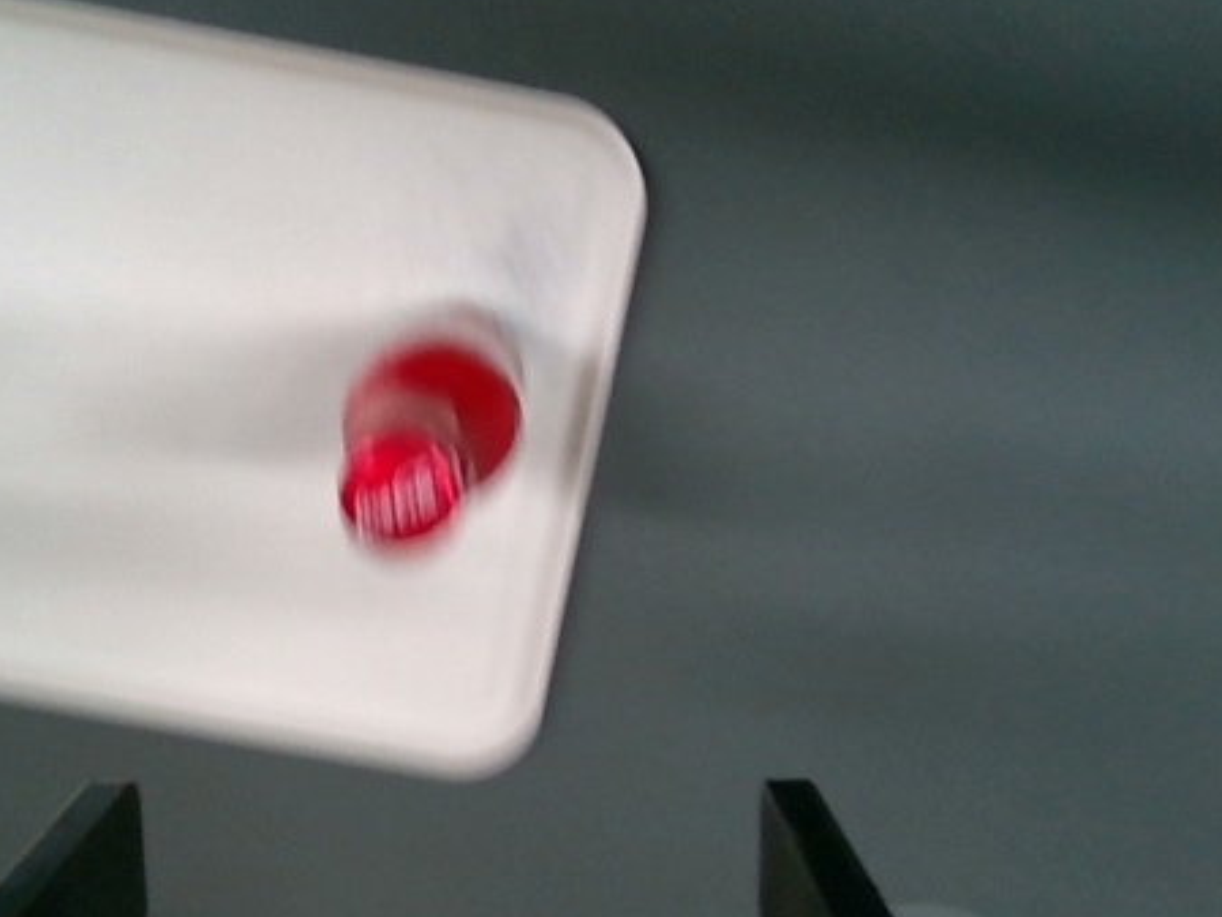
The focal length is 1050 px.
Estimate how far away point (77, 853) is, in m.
0.12
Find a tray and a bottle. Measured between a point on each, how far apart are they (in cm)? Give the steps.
Tray: pixel (34, 333), depth ≈ 40.6 cm
Bottle: pixel (431, 439), depth ≈ 23.7 cm
Difference in the image plane ≈ 17.2 cm
Depth difference = 40.6 - 23.7 = 16.9 cm
Total distance = √(difference in the image plane² + depth difference²) = √(17.2² + 16.9²) = 24.1 cm
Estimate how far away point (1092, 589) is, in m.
0.43
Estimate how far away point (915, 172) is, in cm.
39.3
